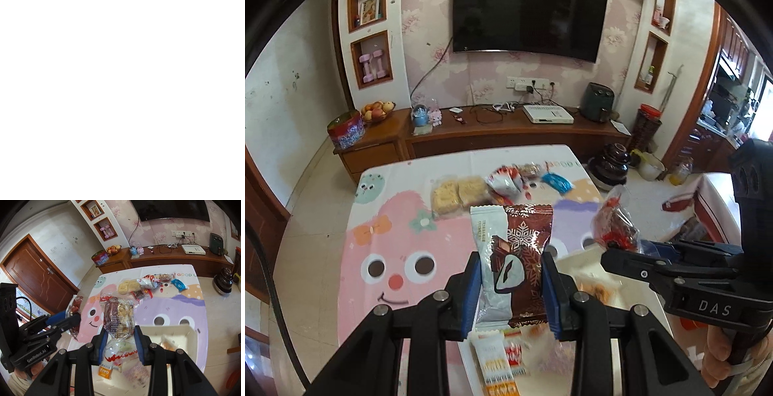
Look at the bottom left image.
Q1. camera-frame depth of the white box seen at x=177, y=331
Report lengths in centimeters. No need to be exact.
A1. 23

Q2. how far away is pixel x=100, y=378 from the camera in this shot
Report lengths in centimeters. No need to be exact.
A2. 27

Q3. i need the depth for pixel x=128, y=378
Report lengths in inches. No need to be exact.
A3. 9

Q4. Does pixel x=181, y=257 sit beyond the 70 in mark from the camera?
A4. Nope.

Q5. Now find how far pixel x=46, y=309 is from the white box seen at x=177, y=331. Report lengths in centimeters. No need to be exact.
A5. 214

